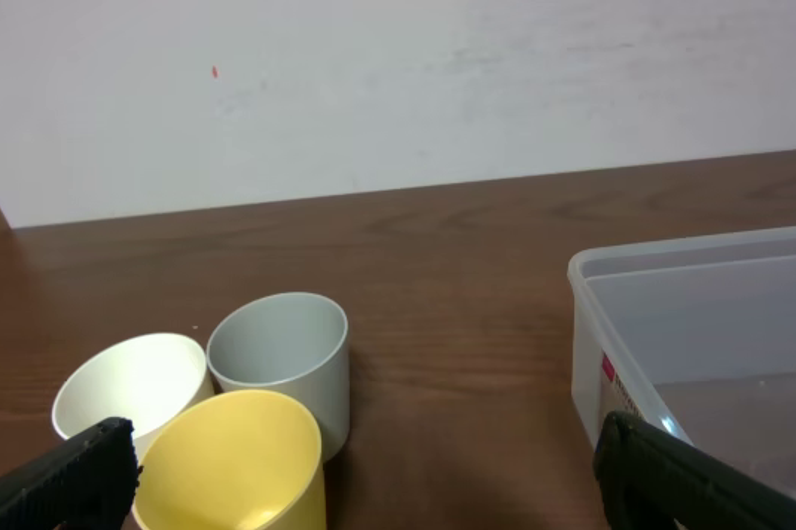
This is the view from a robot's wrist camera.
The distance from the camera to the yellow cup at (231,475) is 24.4cm.
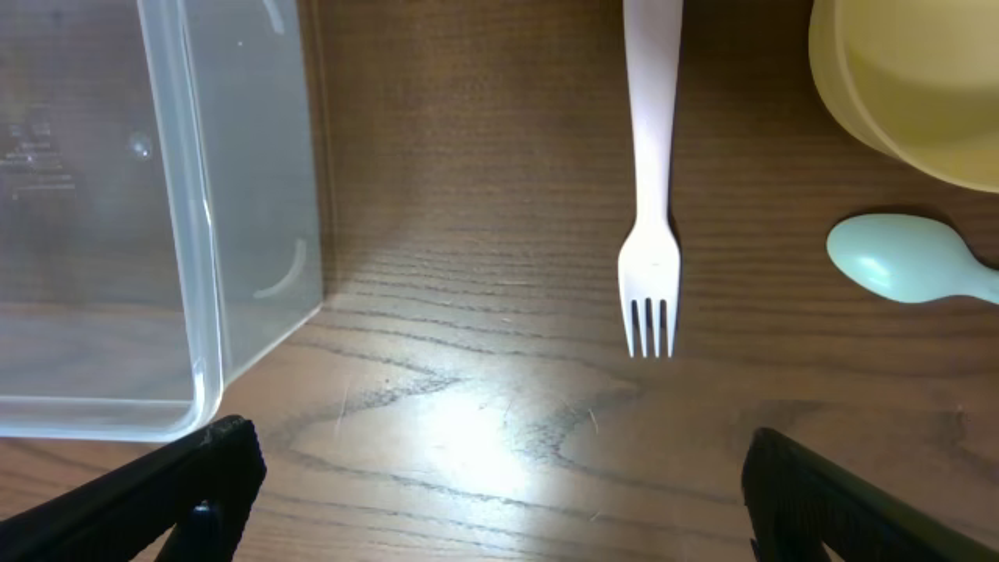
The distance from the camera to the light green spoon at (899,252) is 19.6cm.
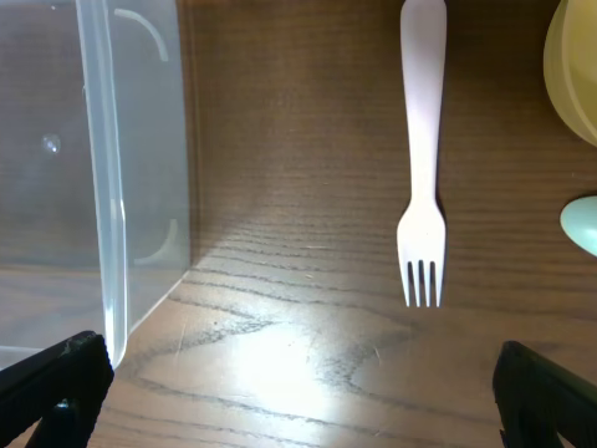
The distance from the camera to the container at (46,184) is 25.0cm.
